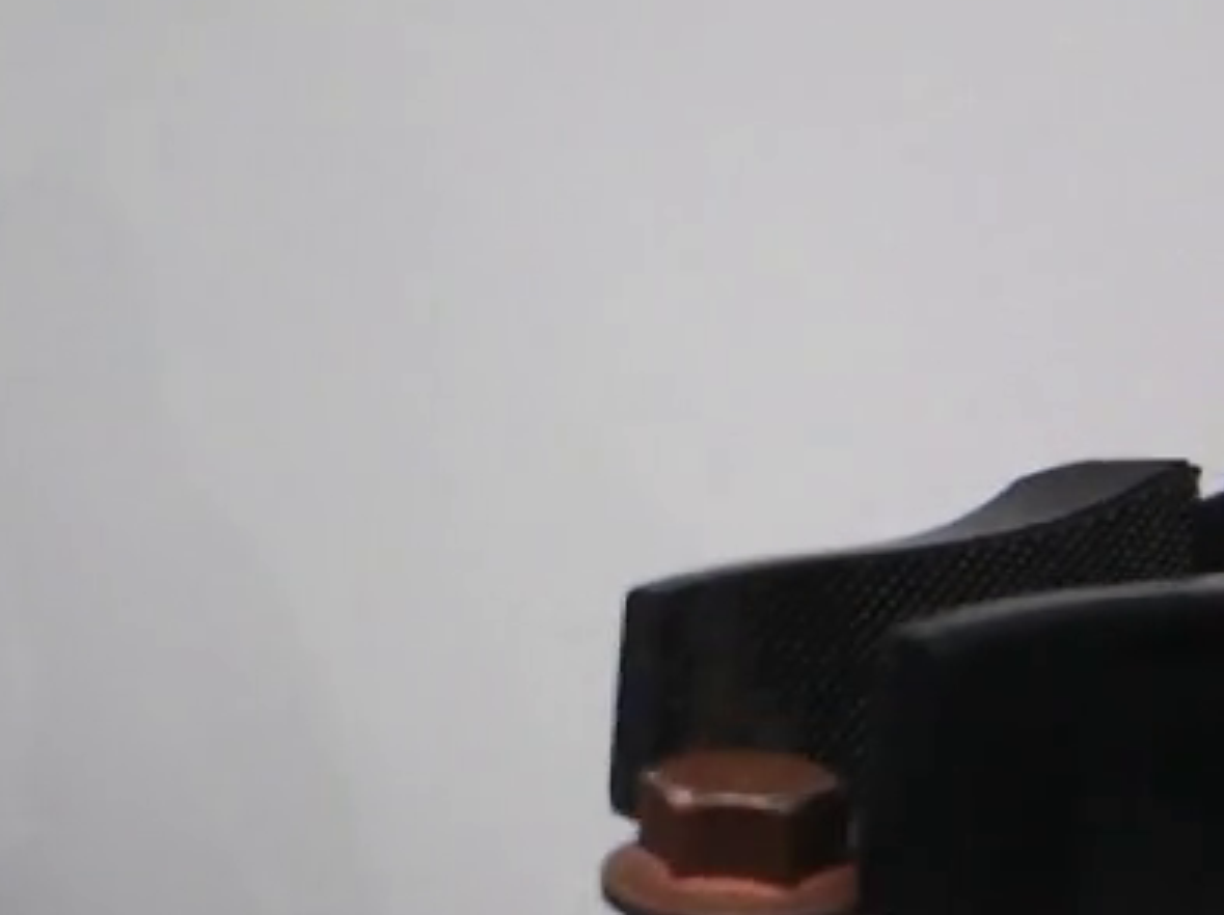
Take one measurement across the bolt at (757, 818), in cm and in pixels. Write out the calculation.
Actual span ≈ 1.5 cm
Opposite edges: (640, 808), (848, 826)
Apparent span = √((848 - 640)² + (826 - 808)²) = 209 px
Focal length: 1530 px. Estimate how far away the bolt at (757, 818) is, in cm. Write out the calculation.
Depth = focal length · actual span / apparent span = 1530 · 1.5 / 209 = 11.0 cm
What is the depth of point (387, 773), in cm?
82.5
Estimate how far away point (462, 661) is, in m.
0.786
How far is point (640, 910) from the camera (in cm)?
10.3
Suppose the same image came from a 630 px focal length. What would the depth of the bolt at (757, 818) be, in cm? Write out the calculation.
Depth = focal length · actual span / apparent span = 630 · 1.5 / 209 = 4.5 cm
